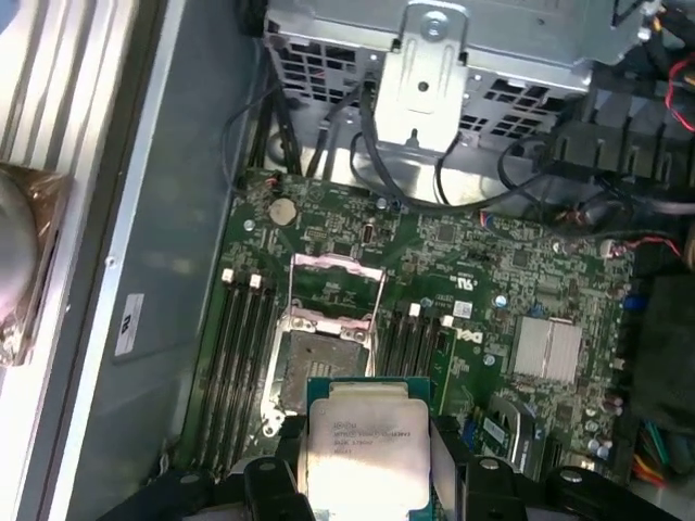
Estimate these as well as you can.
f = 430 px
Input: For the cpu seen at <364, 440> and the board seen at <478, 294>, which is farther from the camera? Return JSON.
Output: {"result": "board"}
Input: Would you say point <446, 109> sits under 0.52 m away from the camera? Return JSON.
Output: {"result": true}
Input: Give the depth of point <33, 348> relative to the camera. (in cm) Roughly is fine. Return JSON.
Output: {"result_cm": 35}
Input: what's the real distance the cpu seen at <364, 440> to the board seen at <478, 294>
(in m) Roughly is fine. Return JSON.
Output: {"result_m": 0.20}
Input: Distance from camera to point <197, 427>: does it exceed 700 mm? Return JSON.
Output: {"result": false}
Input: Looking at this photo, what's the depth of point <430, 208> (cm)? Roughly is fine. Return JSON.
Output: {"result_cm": 31}
